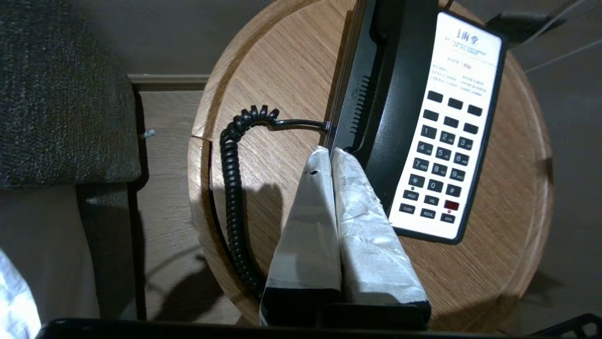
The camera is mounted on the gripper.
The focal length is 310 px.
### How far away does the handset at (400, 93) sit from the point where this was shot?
Somewhere near 9.0 inches.

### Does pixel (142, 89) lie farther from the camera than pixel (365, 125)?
yes

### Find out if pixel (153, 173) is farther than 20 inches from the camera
yes

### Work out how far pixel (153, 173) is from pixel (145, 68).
approx 10.8 inches

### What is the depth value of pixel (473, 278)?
The camera is 13.8 inches from pixel (473, 278).

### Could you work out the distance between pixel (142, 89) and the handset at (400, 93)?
~29.8 inches

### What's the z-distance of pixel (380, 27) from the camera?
9.9 inches.

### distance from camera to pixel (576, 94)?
Around 32.0 inches.

